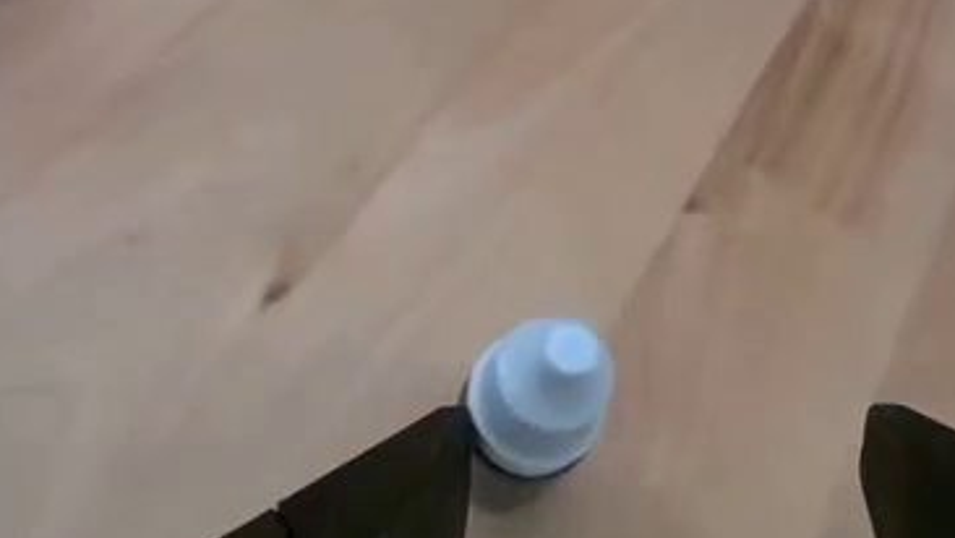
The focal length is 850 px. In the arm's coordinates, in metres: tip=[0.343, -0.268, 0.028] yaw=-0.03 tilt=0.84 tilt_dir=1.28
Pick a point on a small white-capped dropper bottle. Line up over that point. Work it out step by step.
Small white-capped dropper bottle: at (541, 393)
Where the gripper would land: (581, 490)
Gap right in the image ≈ -0.014 m
Gap up in the image ≈ 0.005 m
Image right, in the arm's axes = (cos(yaw), sin(yaw)) = (cos(-0.03), sin(-0.03)) = (1.000, -0.030)
Image up, in the arm's axes = (-sin(yaw), cos(yaw)) = (0.030, 1.000)
Move = gap right × image right + gap up × image up = -0.014 × (1.000, -0.030) + 0.005 × (0.030, 1.000) = (-0.014, 0.005) m
Goal = tip + move = (0.343, -0.268) + (-0.014, 0.005) = (0.329, -0.263) m
Distance to move = √((-0.014)² + 0.005²) = 0.015 m
Lined up before moving (within 0.02 m)? 0.015 < 0.02, so yes
